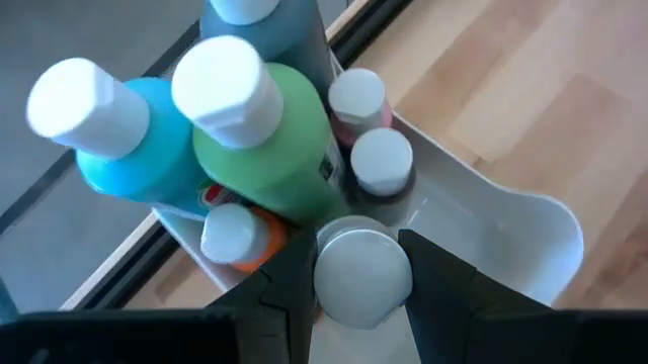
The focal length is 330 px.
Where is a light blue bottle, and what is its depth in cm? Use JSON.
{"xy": [111, 117], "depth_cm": 10.2}
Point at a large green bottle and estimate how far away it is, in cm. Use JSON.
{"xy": [248, 100], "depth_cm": 8.9}
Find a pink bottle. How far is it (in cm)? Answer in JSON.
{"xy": [358, 102], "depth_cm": 15.2}
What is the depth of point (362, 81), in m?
0.154
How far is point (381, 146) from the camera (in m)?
0.143
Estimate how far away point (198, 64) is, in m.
0.092
